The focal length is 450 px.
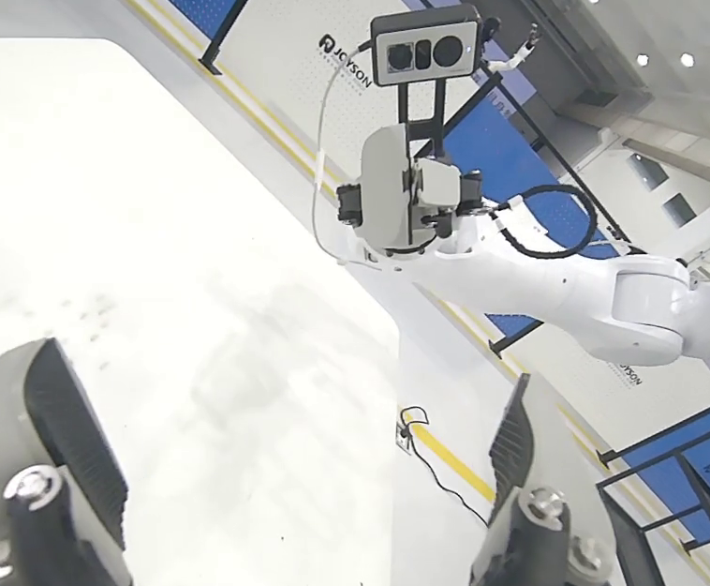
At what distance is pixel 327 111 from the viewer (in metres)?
3.12

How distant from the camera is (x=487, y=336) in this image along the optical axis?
360.3cm

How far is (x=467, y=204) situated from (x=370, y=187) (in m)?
0.07

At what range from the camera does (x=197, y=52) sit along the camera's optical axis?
3015 millimetres

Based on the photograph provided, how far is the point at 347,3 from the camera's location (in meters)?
2.85

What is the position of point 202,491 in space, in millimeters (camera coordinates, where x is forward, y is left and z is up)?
(278, 102, -133)

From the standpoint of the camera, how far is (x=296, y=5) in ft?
9.43

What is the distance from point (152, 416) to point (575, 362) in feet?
12.70

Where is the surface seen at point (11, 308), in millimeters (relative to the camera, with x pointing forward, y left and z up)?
(254, 212, -7)

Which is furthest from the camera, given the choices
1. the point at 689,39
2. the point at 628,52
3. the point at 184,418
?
the point at 628,52

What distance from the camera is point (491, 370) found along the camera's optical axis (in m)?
3.40

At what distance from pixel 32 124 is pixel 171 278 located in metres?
0.18

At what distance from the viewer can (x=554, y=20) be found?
6450 mm

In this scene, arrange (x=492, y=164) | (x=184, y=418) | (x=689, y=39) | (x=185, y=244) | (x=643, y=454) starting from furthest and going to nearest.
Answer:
(x=689, y=39) > (x=643, y=454) > (x=492, y=164) > (x=185, y=244) > (x=184, y=418)

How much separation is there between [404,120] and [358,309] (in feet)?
1.16

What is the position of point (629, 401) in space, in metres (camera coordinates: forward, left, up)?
(3.682, -2.206, -0.871)

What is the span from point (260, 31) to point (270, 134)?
1.960 ft

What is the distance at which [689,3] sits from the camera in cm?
507.2

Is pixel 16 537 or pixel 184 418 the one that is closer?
pixel 16 537

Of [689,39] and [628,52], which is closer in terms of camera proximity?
[689,39]

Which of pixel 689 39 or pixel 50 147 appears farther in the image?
pixel 689 39

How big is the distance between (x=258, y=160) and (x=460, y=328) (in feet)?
6.08

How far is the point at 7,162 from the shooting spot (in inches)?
12.85
